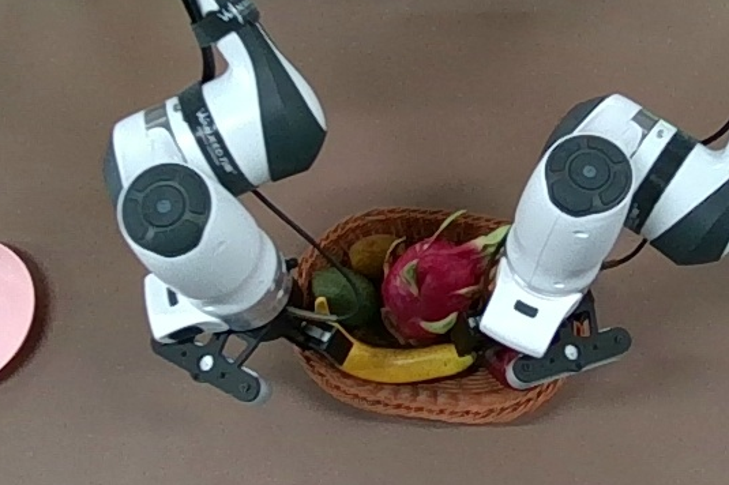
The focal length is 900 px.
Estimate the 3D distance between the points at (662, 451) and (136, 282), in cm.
67.6
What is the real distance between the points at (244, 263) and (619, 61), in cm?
70.4
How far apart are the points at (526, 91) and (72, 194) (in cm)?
61.2
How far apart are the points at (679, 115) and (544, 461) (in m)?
0.492
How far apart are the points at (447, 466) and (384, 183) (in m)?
0.370
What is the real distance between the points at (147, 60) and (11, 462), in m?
0.550
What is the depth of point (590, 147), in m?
0.701
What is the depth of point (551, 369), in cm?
82.0
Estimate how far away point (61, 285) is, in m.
1.133
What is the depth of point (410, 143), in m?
1.190
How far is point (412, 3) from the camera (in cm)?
125.5
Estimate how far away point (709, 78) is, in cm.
122.0
